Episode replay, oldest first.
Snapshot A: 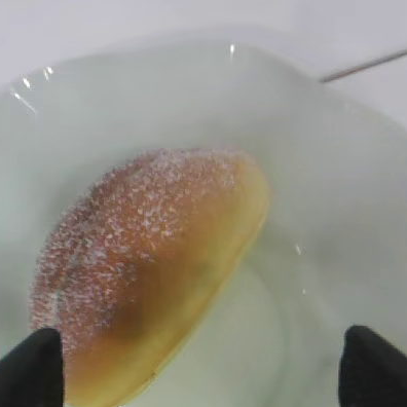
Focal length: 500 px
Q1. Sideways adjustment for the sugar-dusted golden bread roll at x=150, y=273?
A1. left: 0.016 m

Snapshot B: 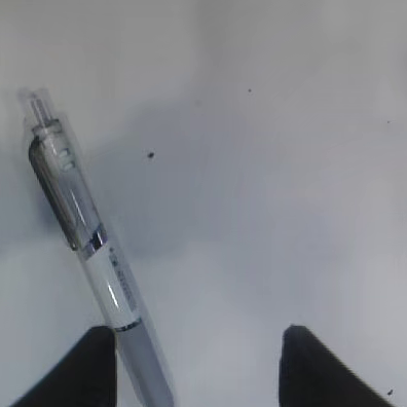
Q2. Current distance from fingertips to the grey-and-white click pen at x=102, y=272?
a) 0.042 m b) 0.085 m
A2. b

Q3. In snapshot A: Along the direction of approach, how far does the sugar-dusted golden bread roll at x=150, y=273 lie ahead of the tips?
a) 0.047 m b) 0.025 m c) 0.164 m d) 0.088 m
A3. a

